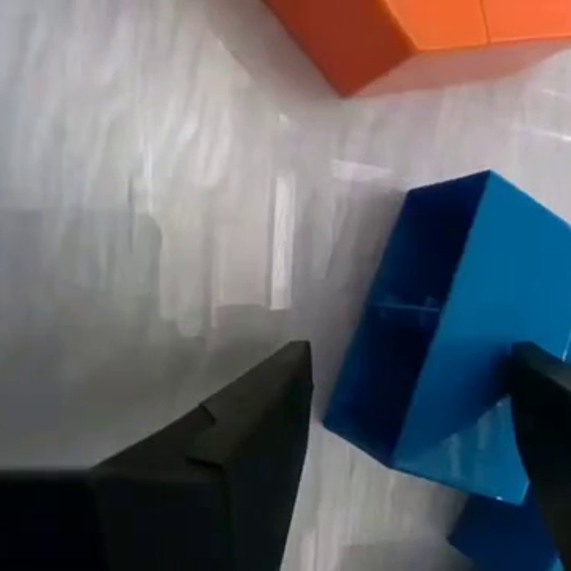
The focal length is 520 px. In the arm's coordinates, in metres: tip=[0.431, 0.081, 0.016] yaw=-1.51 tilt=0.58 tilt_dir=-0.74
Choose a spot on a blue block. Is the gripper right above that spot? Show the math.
Blue block: pixel (467, 324)
Spot straight below the gripper: (413, 371)
Gap right in the picture ≈ 0.007 m
Gap up in the picture ≈ 0.011 m
Picture right, in the arm's axes = (cos(yaw), sin(yaw)) = (cos(-1.51), sin(-1.51)) = (0.061, -0.998)
Picture up, in the arm's axes = (-sin(yaw), cos(yaw)) = (0.998, 0.061)
Move = gap right × picture right + gap up × picture up = 0.007 × (0.061, -0.998) + 0.011 × (0.998, 0.061) = (0.011, -0.006) m
Goal = tip + move = (0.431, 0.081) + (0.011, -0.006) = (0.442, 0.075) m
Length of the move = √(0.011² + (-0.006)²) = 0.013 m
Lined up (within 0.02 m)? 0.013 < 0.02, so yes
